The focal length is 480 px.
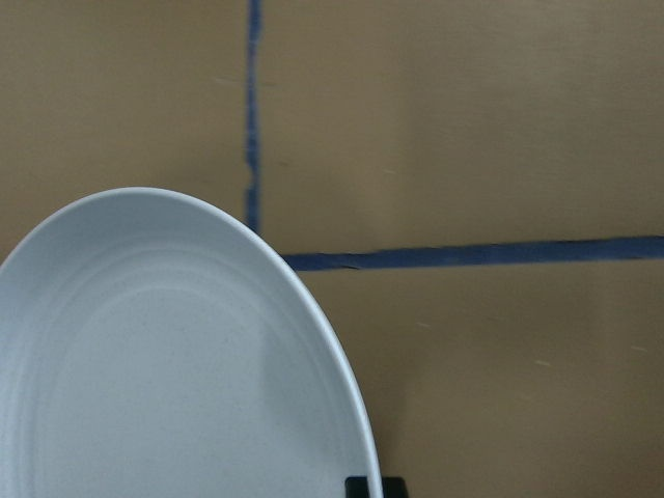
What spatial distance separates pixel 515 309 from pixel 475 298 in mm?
18

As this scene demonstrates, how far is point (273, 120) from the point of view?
28.4cm

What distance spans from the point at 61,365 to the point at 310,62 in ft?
0.676

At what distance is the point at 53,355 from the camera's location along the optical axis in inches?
8.79

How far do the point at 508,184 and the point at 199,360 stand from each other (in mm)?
163

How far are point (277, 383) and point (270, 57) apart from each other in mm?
199

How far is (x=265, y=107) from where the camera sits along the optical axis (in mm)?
287

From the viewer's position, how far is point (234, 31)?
30.3 cm

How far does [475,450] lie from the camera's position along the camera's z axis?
0.716 feet

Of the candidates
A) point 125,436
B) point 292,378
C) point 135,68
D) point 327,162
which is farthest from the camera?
point 135,68

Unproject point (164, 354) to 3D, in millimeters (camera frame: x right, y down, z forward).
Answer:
(-72, 46, 205)

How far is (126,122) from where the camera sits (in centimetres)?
32.7

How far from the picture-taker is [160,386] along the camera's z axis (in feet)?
0.673

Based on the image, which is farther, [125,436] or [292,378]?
[125,436]

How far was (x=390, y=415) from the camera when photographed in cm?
23.5

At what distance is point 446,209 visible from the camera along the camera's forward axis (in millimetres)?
240

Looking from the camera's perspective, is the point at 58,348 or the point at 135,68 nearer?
the point at 58,348

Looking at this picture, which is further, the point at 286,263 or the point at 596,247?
the point at 286,263

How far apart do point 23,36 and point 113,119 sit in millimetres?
136

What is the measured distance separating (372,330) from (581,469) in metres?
0.108

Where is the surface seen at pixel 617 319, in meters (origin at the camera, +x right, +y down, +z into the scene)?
(0.123, 0.031, 0.206)

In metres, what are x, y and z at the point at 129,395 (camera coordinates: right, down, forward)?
(-0.090, 0.065, 0.211)

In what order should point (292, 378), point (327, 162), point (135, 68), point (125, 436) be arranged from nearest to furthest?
1. point (292, 378)
2. point (125, 436)
3. point (327, 162)
4. point (135, 68)
